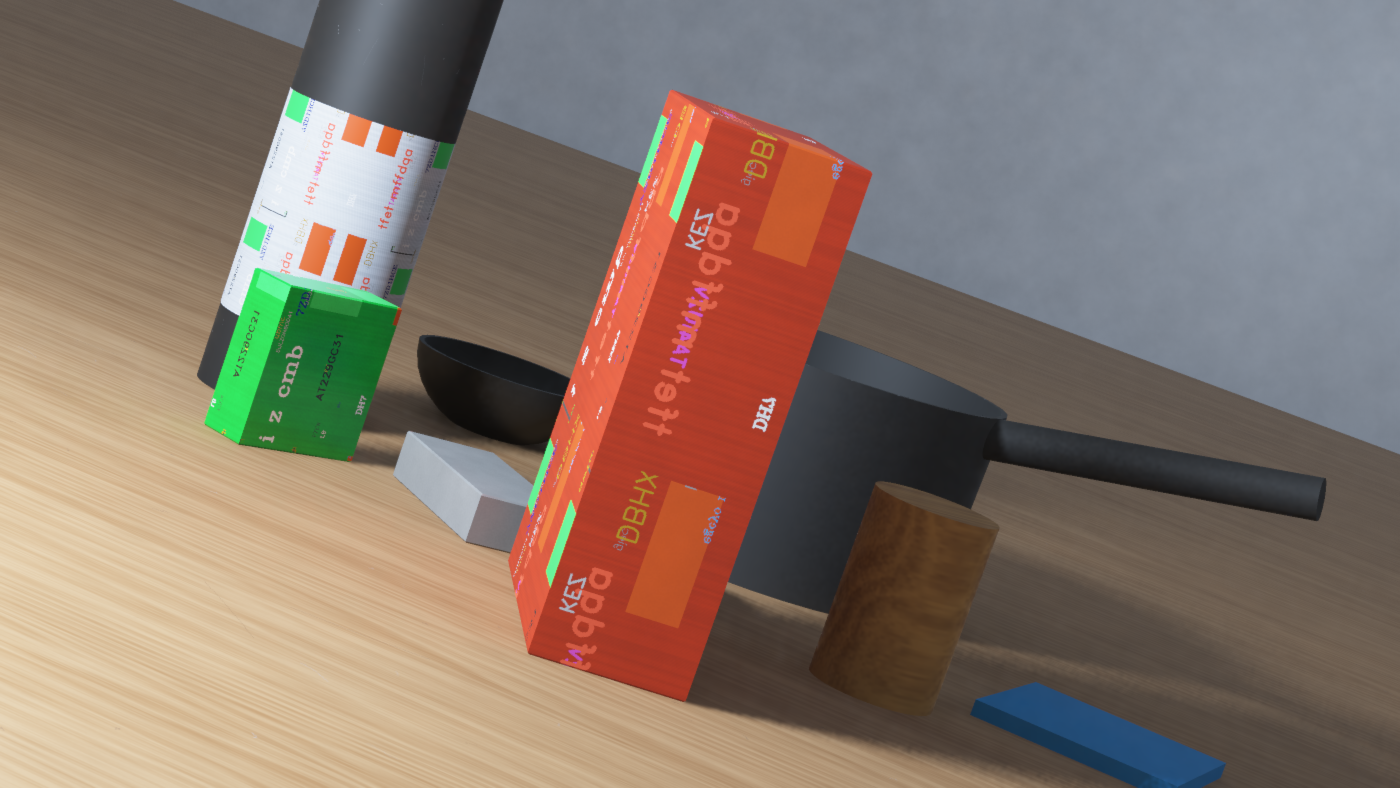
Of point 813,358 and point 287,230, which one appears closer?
point 287,230

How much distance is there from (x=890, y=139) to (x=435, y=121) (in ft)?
9.28

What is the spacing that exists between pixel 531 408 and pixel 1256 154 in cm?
267.2

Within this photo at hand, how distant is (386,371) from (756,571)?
366 millimetres

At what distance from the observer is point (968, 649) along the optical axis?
149.9cm

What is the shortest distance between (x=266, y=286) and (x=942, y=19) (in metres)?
2.96

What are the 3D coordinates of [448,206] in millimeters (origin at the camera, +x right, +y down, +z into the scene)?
(-244, -182, 2853)

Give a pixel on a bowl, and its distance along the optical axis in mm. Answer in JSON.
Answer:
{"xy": [490, 394], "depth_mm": 1596}

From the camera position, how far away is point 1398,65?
404.6 cm

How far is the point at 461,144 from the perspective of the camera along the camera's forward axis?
370.7 cm

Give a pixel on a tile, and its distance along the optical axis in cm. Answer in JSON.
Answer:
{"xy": [1097, 738], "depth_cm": 134.8}

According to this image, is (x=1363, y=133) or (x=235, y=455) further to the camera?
(x=1363, y=133)

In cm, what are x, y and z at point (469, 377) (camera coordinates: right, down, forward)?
(-12.5, -0.9, 159.7)

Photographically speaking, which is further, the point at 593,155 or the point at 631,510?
the point at 593,155

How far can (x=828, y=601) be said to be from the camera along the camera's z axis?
1.46m

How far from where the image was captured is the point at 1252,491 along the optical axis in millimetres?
1447

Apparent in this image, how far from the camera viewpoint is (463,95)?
1.48m

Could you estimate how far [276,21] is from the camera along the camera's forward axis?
4.55 metres

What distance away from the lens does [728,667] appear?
126.4cm
